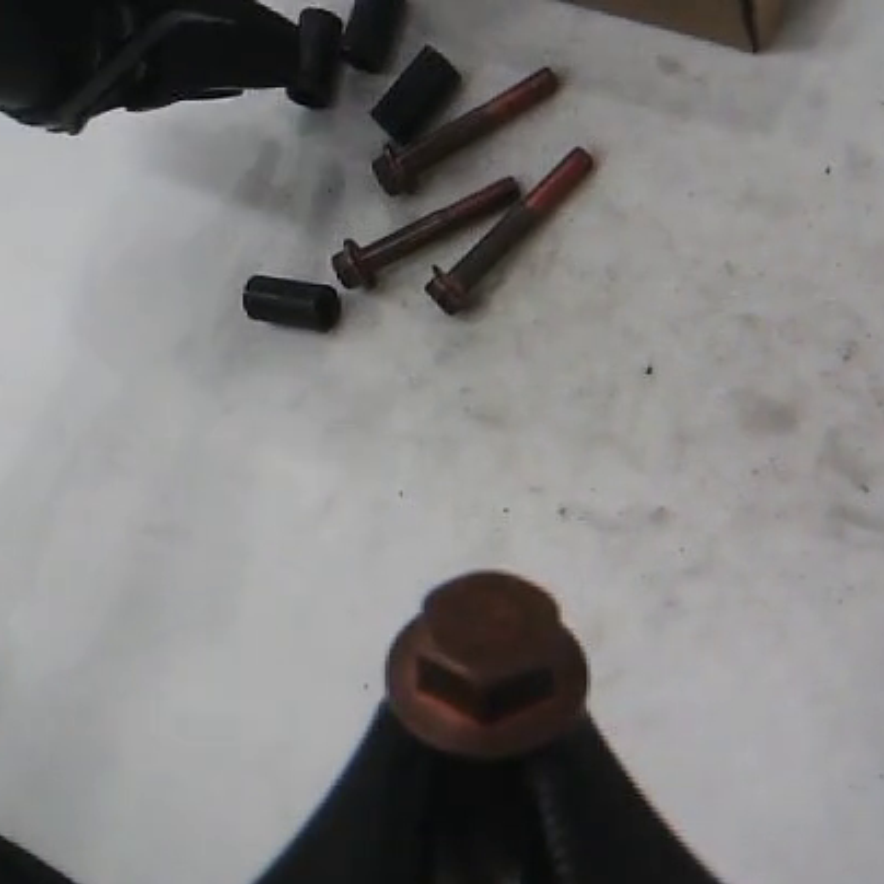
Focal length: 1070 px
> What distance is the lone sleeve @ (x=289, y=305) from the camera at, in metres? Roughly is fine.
Somewhere near 0.40 metres.
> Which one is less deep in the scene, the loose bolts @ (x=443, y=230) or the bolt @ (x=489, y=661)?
The bolt is closest.
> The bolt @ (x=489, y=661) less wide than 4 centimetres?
yes
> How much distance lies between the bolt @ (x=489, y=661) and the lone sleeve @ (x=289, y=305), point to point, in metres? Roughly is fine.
It comes to 0.32 metres.
